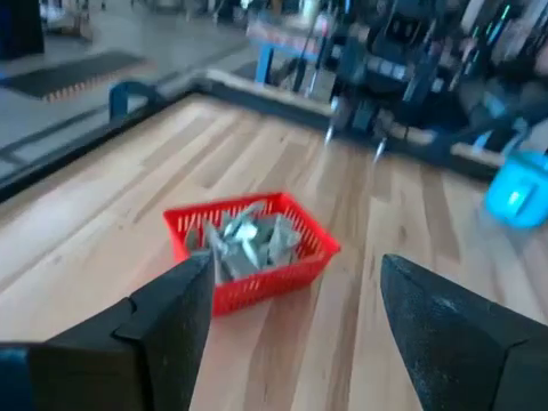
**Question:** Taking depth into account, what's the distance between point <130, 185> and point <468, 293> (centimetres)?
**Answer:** roughly 46.5 cm

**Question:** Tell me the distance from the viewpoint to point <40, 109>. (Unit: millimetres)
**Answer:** roughly 2272 mm

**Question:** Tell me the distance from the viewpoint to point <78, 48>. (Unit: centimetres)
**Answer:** roughly 333.5 cm

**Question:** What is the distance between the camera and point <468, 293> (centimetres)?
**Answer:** roughly 8.0 cm

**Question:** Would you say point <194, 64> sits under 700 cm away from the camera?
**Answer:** yes

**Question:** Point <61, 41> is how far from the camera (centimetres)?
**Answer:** roughly 338.9 cm

